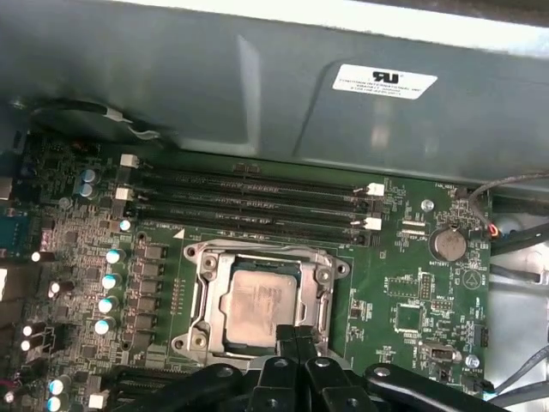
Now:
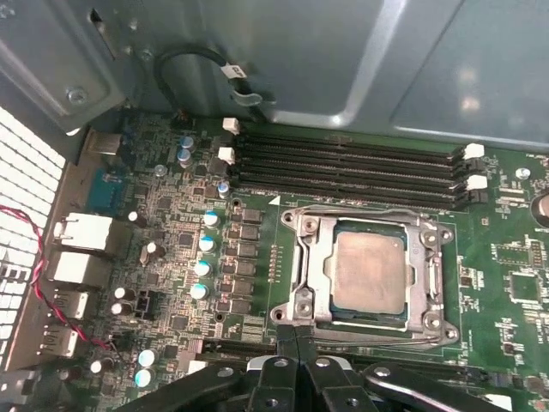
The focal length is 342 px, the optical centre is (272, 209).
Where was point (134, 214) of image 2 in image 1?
[36, 254]
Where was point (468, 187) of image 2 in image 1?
[366, 226]
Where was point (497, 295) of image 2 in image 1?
[382, 325]
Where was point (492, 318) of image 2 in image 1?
[374, 346]
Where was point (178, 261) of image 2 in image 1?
[87, 294]
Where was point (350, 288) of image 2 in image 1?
[242, 324]
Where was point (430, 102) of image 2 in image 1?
[327, 147]
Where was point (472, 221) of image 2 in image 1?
[370, 255]
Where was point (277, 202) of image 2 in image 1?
[181, 236]
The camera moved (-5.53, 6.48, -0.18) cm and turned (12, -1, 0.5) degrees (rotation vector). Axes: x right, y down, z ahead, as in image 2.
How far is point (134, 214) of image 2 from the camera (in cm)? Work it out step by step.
Match in image 1: (36, 254)
Lens distortion: small
Without the rotation = (36, 254) rotated by (-12, 1, -0.5) degrees = (34, 331)
Disparity in y = 331 - 214 = 117 px
Pixels from centre = 331 - 209 = 122 px
Depth = (focal length · move down - pixels from centre · move ahead) / disparity = (342 · 6.48 - 122 · (-0.18)) / 117 = (2216.16 - (-21.96)) / 117 = 2238.12 / 117 = 19.1 cm
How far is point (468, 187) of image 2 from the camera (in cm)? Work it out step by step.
Match in image 1: (366, 226)
Lens distortion: small
Without the rotation = (366, 226) rotated by (-12, 1, -0.5) degrees = (376, 299)
Disparity in y = 299 - 187 = 112 px
Pixels from centre = 299 - 209 = 90 px
Depth = (focal length · move down - pixels from centre · move ahead) / disparity = (342 · 6.48 - 90 · (-0.18)) / 112 = (2216.16 - (-16.2)) / 112 = 2232.36 / 112 = 19.9 cm
